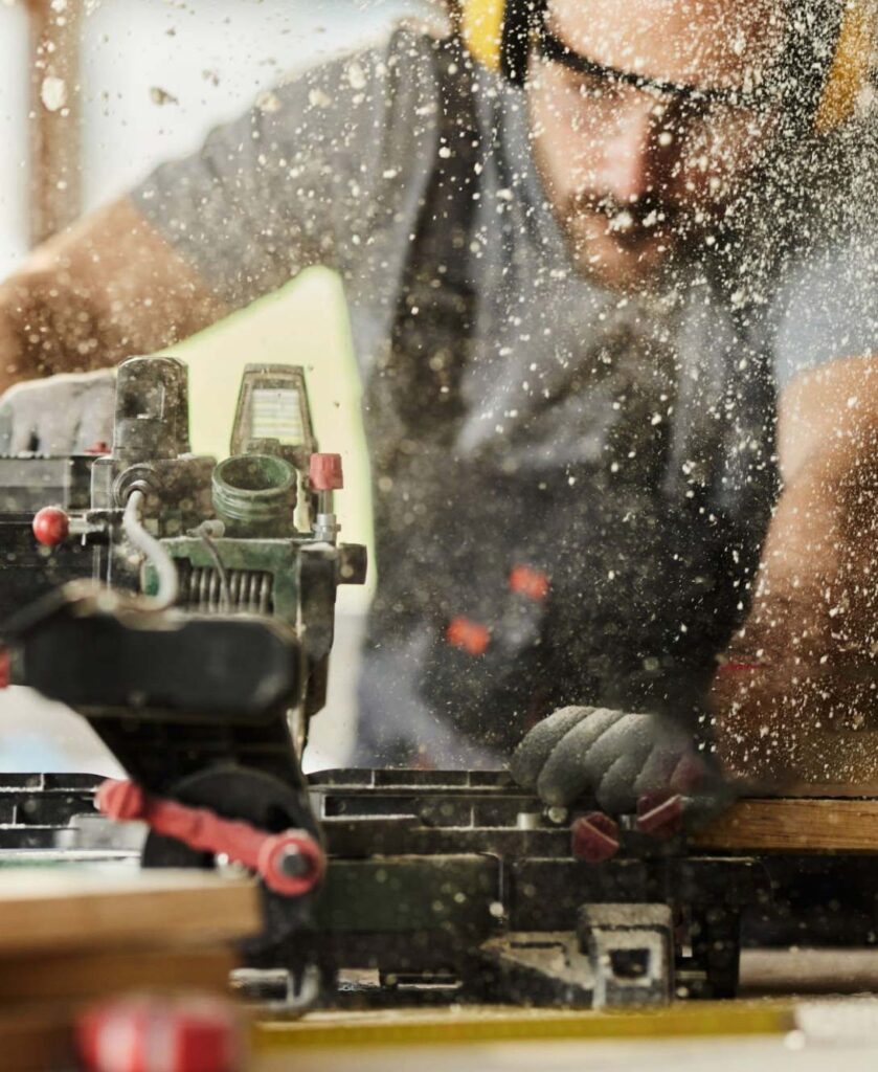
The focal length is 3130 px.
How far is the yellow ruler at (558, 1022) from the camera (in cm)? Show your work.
Endpoints: (255, 1035), (793, 1015)
Physical size ≈ 25.1 cm
Apparent size = sqrt((793 - 255)^2 + (1035 - 1015)^2) = 538 px
Depth = focal length * physical size / apparent size = 3130 * 25.1 / 538 = 146.0 cm
